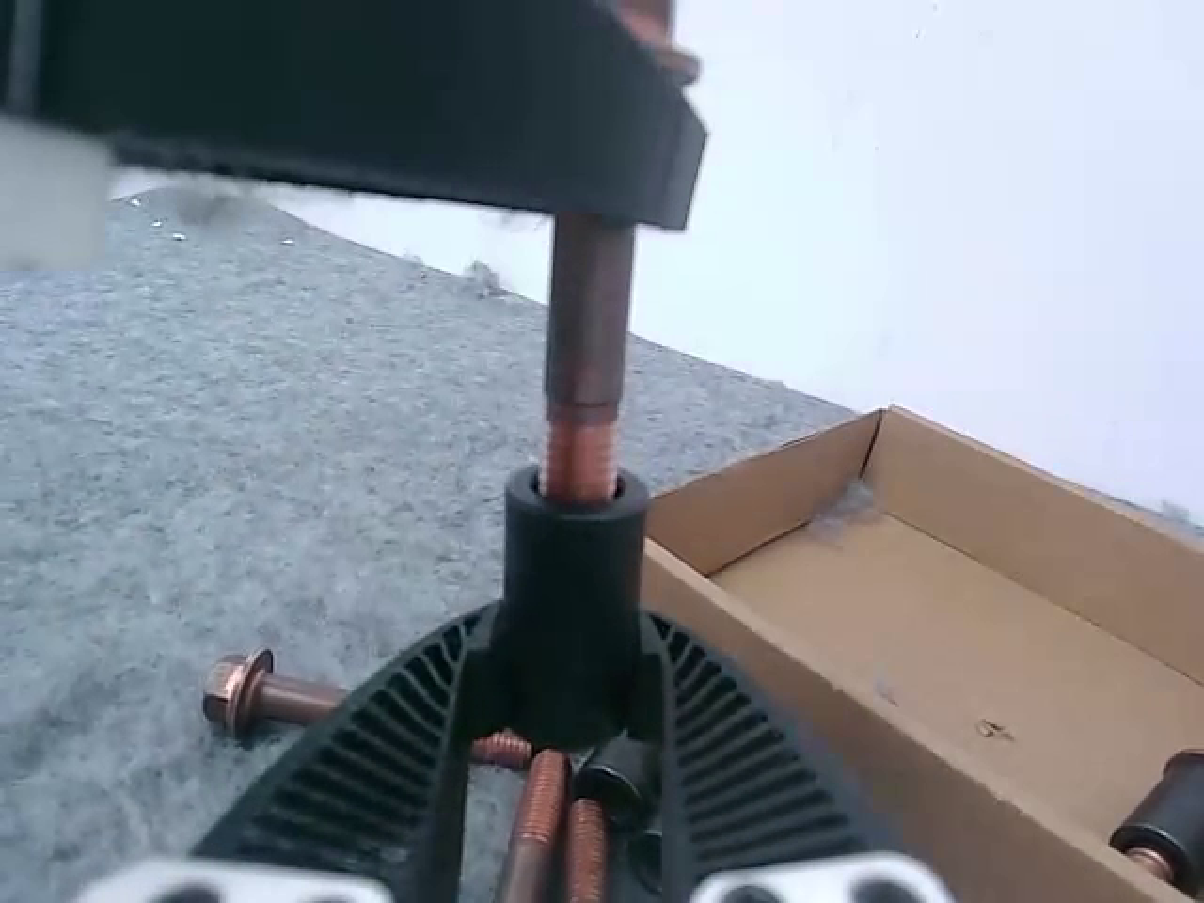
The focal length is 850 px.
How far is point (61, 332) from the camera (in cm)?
39.1
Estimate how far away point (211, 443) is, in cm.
32.1
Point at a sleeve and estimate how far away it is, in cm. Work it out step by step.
Location: (574, 567)
Opposite edges: (502, 600), (638, 617)
Size in pixels = sqrt((638 - 502)**2 + (617 - 600)**2) = 137 px
True size ~ 1.8 cm
Depth = focal length * true size / size in pixels = 850 * 1.8 / 137 = 11.2 cm
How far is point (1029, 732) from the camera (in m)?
0.247
